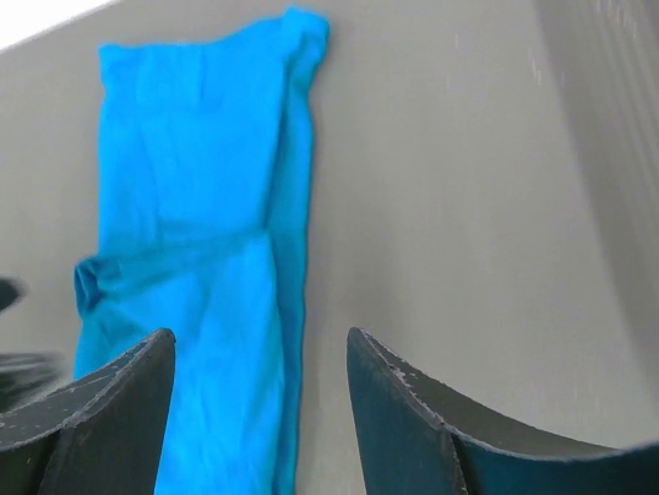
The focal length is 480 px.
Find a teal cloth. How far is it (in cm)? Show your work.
Pixel: (205, 143)
Edge pixels: (74, 276), (303, 291)
Size in pixels = √((303 - 74)² + (291 - 276)²) = 229 px
Real size ≈ 15.9 cm
Depth = focal length × real size / size in pixels = 480 × 15.9 / 229 = 33.3 cm
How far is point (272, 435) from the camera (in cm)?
26.7
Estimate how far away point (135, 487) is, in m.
0.10
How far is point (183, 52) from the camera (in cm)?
35.4
